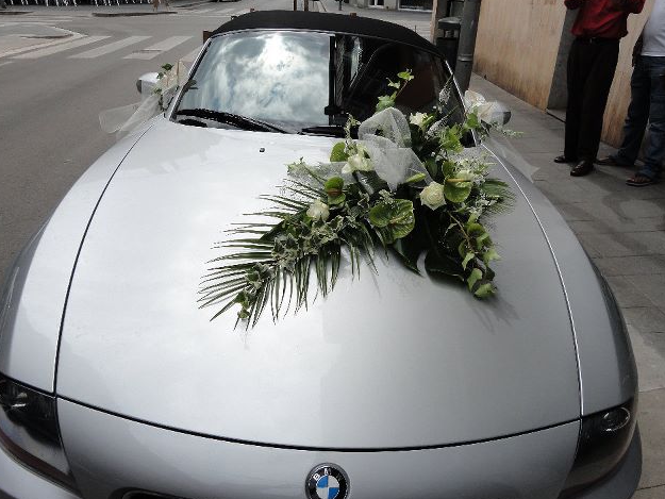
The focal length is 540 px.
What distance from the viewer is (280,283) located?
1.55 metres

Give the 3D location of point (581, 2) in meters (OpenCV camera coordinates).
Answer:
(2.24, -2.22, 4.87)

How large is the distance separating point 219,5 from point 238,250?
1552 inches

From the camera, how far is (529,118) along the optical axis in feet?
25.5

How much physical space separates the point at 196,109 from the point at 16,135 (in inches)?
186

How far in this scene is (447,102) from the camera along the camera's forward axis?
2.61 metres

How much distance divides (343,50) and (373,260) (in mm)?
1592

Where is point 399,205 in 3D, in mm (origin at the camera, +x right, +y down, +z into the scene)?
(209, -136, 1691)

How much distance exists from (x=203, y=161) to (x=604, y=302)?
154 centimetres

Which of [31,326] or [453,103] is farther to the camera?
[453,103]

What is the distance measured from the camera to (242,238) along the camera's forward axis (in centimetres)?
169

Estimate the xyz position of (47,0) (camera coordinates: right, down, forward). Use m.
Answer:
(-15.99, -13.97, 30.57)

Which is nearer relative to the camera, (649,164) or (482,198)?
(482,198)

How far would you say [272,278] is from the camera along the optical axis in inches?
61.3

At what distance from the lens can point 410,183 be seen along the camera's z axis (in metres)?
1.76

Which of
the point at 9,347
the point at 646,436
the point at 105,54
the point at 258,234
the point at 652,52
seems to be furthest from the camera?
the point at 105,54

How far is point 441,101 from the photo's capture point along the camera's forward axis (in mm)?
2522

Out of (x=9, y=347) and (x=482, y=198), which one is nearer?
(x=9, y=347)

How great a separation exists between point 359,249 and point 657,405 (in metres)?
1.81

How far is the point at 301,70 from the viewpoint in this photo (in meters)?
2.71

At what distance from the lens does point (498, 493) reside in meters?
1.23

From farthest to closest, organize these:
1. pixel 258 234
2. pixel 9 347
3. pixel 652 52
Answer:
1. pixel 652 52
2. pixel 258 234
3. pixel 9 347

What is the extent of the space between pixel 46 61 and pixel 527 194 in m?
12.5
